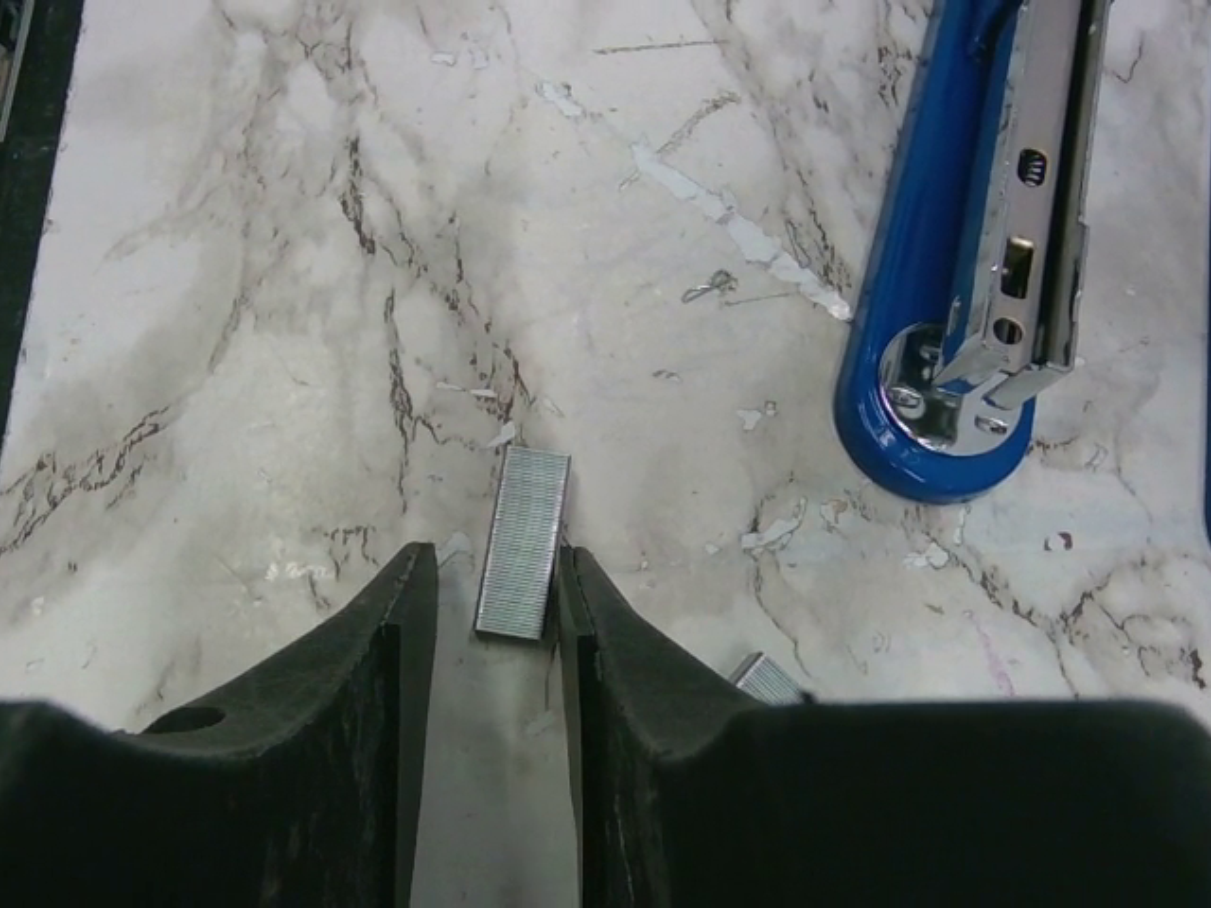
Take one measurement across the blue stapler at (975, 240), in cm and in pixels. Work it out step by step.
Actual span ≈ 4.1 cm
Opposite edges: (883, 218), (1081, 267)
Span in the image = √((1081 - 883)² + (267 - 218)²) = 204 px
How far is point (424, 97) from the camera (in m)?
0.188
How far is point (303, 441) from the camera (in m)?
0.162
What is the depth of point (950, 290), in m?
0.163
